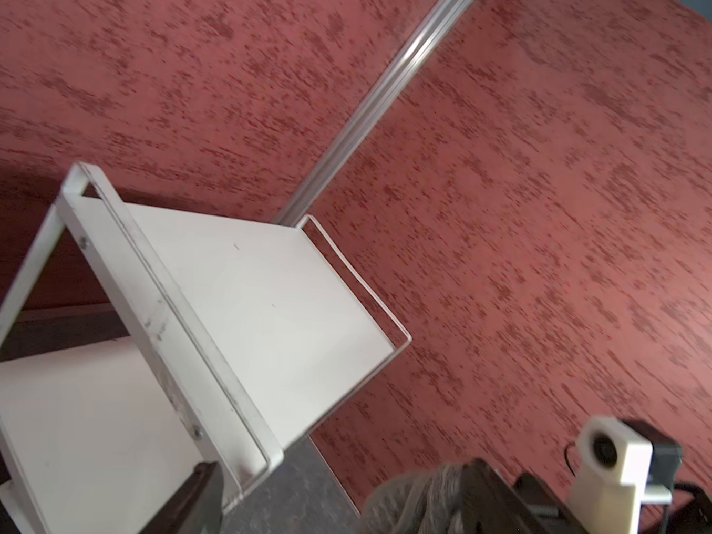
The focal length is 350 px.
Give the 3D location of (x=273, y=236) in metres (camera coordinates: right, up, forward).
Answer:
(-0.095, 0.033, 0.401)

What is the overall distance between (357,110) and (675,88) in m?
0.508

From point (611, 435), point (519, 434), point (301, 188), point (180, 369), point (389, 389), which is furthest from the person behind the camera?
point (301, 188)

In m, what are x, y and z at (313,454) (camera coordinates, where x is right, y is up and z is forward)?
(-0.087, -0.359, 0.710)

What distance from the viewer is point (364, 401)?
75.4 cm

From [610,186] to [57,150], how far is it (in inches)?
30.38

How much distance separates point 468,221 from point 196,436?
23.40 inches

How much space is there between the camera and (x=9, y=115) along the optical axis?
33.4cm

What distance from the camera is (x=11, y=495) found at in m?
0.348

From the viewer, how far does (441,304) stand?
0.691 meters

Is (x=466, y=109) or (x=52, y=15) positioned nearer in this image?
(x=52, y=15)

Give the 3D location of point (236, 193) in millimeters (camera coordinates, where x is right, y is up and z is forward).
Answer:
(-224, 128, 655)

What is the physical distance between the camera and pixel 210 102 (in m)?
0.478

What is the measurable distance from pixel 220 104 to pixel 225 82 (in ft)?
0.102

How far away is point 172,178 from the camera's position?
527 millimetres

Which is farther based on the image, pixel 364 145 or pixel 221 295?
pixel 364 145

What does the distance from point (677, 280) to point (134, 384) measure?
0.747m

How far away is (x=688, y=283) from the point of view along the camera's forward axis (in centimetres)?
55.1

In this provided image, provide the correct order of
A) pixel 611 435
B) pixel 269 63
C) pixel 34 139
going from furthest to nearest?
pixel 269 63 → pixel 34 139 → pixel 611 435

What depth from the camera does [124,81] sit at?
38.4cm

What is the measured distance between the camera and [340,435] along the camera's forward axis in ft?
2.555

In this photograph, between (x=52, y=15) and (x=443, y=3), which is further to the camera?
(x=443, y=3)

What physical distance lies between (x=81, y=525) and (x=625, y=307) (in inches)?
28.48
